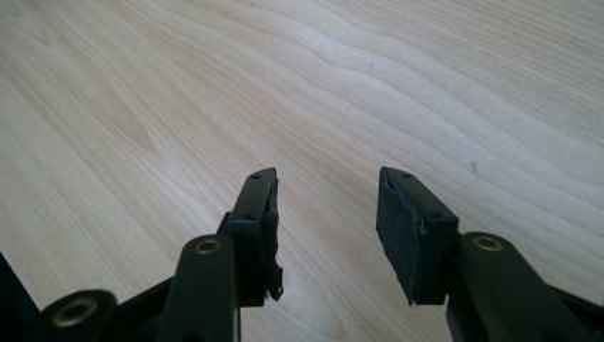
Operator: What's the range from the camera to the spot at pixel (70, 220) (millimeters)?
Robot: Estimated at 200 millimeters.
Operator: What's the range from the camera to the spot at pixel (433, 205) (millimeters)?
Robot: Estimated at 74 millimeters.
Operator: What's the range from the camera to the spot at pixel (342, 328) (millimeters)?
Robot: Estimated at 148 millimeters.
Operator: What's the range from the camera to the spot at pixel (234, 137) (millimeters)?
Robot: Estimated at 184 millimeters.
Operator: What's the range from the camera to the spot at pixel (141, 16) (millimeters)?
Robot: Estimated at 225 millimeters.
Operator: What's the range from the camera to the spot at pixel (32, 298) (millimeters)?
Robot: Estimated at 194 millimeters.
